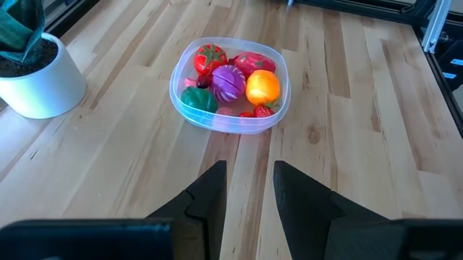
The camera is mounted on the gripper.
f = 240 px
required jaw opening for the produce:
4.9 cm
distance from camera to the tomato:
35.3 cm
